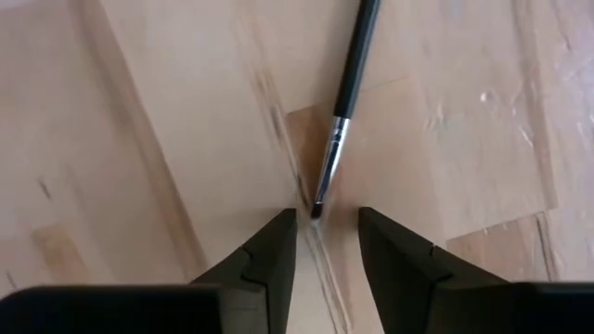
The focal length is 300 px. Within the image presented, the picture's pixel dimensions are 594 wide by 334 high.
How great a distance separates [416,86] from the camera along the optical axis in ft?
0.315

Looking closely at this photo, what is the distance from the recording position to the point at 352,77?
95mm

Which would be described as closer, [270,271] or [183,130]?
[270,271]

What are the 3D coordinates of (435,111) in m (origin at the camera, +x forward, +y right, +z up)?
(0.098, 0.043, 0.018)

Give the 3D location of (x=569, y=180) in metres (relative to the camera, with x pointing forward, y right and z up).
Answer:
(0.103, 0.093, -0.005)

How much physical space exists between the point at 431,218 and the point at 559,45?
68 millimetres

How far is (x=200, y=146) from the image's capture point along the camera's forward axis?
0.100m

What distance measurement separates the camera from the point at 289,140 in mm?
100

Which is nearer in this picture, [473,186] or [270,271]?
[270,271]

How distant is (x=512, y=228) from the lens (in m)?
0.108

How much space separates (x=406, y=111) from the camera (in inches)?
3.85

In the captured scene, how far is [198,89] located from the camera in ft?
0.315

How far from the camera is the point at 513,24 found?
0.092m

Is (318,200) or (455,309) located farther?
(318,200)

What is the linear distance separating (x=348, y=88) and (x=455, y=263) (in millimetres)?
58

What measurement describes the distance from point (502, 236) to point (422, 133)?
5.0cm

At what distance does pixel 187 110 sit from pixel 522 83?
10.9 cm

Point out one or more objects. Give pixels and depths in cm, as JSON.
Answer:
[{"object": "silver ferrule", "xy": [332, 156], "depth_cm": 10.0}]
